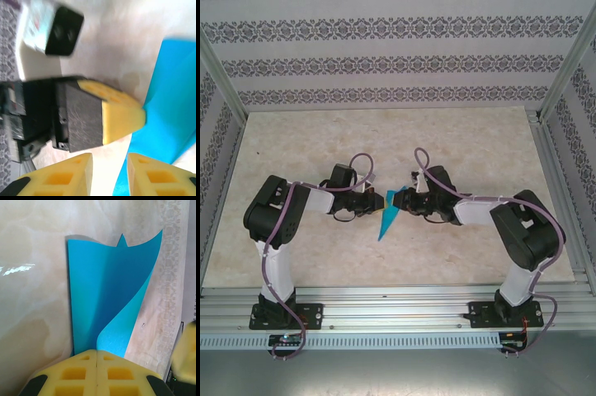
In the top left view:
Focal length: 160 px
In this image, the depth of the surface at column 95, row 93 is roughly 4.6 inches.
Ranking the surface at column 133, row 111 and the surface at column 116, row 20 by depth, the farther comes out as the surface at column 116, row 20.
Of the paper seen at column 191, row 98 and the surface at column 84, row 54, the camera is farther from the surface at column 84, row 54.
The surface at column 112, row 13 is at a depth of 7.3 inches.
The surface at column 33, row 132 sits 4.5 inches from the camera.
